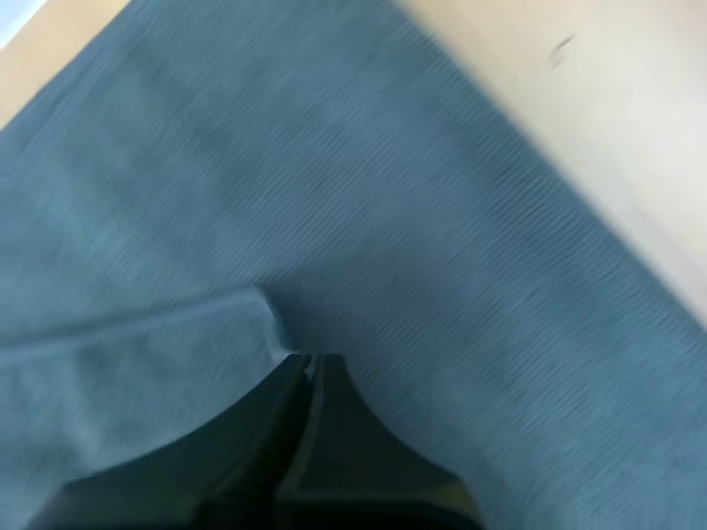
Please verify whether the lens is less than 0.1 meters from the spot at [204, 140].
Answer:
no
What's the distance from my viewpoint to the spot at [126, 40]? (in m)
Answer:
0.163 meters
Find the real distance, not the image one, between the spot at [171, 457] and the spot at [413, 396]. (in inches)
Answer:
4.2 inches
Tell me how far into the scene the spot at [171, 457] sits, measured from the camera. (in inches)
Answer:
2.6 inches
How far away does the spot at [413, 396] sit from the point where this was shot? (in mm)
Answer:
159 millimeters
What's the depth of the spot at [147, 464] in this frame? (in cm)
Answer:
6.3 centimeters
